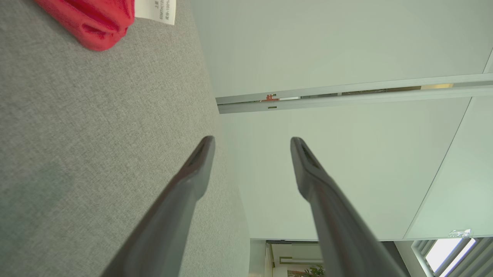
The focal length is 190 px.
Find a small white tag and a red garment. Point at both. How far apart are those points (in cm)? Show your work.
Small white tag: at (156, 10), depth: about 15.2 cm
Red garment: at (96, 19), depth: about 12.7 cm
Gap in the image plane: about 3.8 cm
Depth gap = 15.2 - 12.7 = 2.5 cm
Distance = sqrt(gap in the image plane^2 + depth gap^2) = sqrt(3.8^2 + 2.5^2) = 4.5 cm
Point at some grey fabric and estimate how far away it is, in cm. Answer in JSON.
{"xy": [108, 112], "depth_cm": 15.4}
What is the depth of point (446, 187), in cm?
89.7
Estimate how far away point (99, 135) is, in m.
0.145
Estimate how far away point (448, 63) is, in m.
0.596
